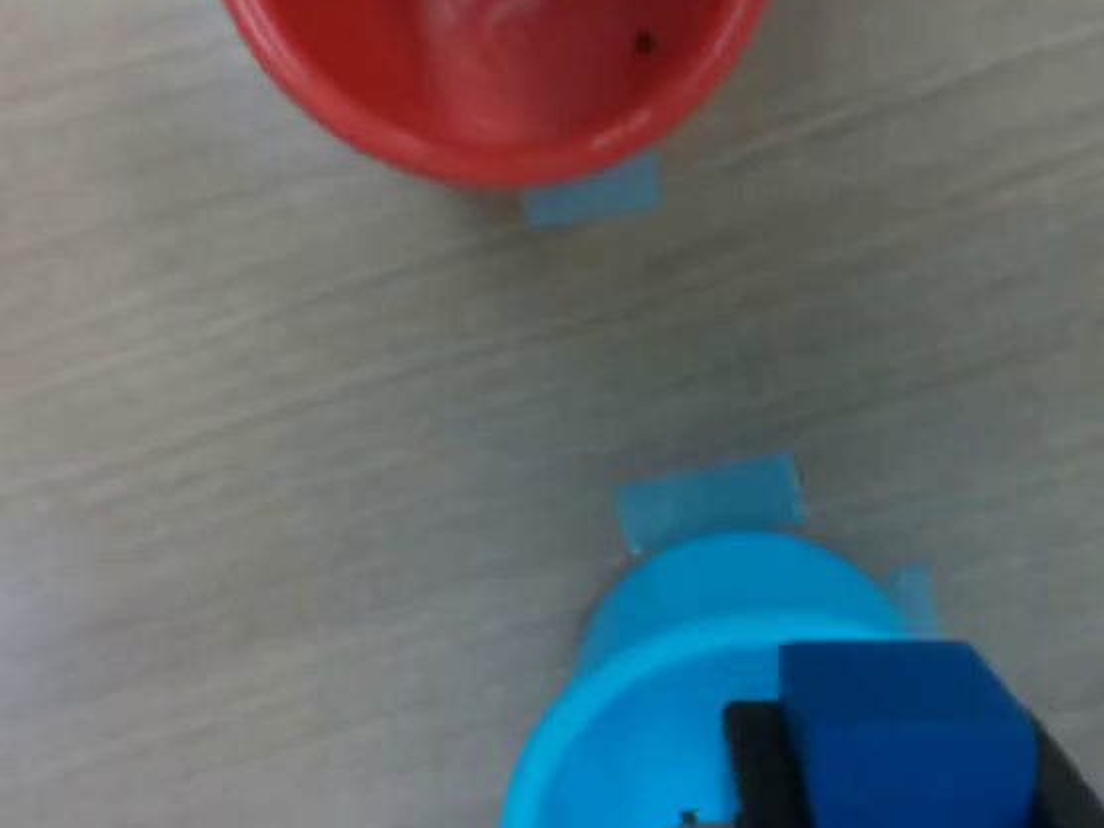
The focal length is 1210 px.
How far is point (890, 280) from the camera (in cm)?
28.1
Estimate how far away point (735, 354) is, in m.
0.286
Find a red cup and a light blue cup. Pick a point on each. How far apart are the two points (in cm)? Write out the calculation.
Red cup: pixel (487, 32), depth: about 26.9 cm
Light blue cup: pixel (628, 755), depth: about 29.5 cm
Offset in the image plane: about 17.1 cm
Depth offset = 29.5 - 26.9 = 2.6 cm
Distance = sqrt(offset in the image plane^2 + depth offset^2) = sqrt(17.1^2 + 2.6^2) = 17.3 cm
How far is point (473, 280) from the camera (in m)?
0.284
